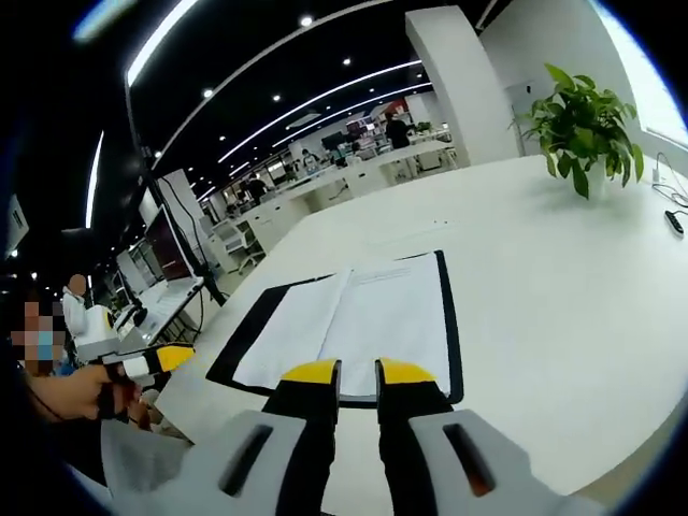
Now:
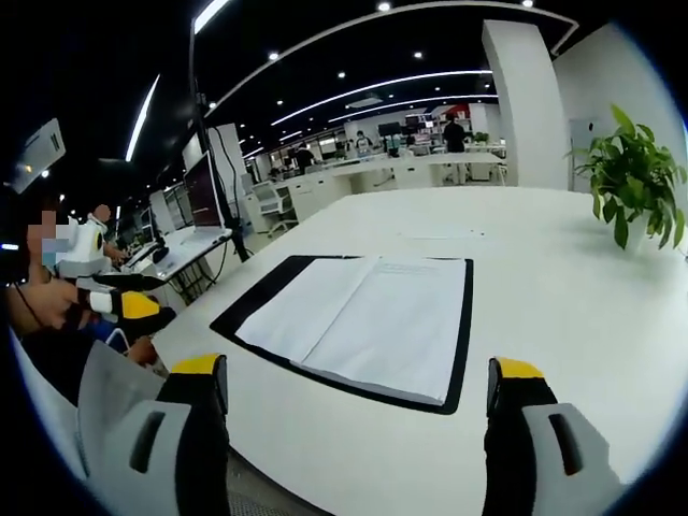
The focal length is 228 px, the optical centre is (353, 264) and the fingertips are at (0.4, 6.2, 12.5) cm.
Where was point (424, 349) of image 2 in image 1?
[416, 349]
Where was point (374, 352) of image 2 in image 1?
[369, 363]
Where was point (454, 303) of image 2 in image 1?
[433, 297]
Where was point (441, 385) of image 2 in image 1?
[442, 378]
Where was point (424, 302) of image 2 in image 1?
[404, 304]
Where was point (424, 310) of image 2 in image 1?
[406, 311]
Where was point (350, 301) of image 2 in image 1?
[334, 320]
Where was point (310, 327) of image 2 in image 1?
[302, 355]
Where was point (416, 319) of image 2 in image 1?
[401, 322]
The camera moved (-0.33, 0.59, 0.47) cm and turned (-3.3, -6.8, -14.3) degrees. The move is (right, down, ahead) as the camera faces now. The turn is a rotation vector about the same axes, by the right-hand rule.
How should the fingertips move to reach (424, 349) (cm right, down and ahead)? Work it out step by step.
In image 1: (416, 349)
Lens distortion: small
Corrected for the turn = (416, 349) rotated by (3.3, 6.8, 14.3) degrees = (422, 353)
Disparity in y = 353 - 349 = 4 px, too small to triangulate
Depth by eye ≈ 25.4 cm
Right of the camera ≈ 8.6 cm
Down from the camera ≈ 10.5 cm
Offset = (right, down, depth) - fingertips = (8.6, 10.5, 25.4) - (0.4, 6.2, 12.5) = (8.2, 4.3, 12.9) cm
If I closed now, would that point be between the fingertips? no
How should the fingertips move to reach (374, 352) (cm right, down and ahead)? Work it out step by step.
In image 1: (369, 363)
Lens distortion: small
Corrected for the turn = (369, 363) rotated by (3.3, 6.8, 14.3) degrees = (372, 353)
Disparity in x = 372 - 374 = -2 px, too small to triangulate
Depth by eye ≈ 27.0 cm
Right of the camera ≈ 2.7 cm
Down from the camera ≈ 11.1 cm
Offset = (right, down, depth) - fingertips = (2.7, 11.1, 27.0) - (0.4, 6.2, 12.5) = (2.3, 4.9, 14.5) cm
If I closed now, would that point be between the fingertips? no
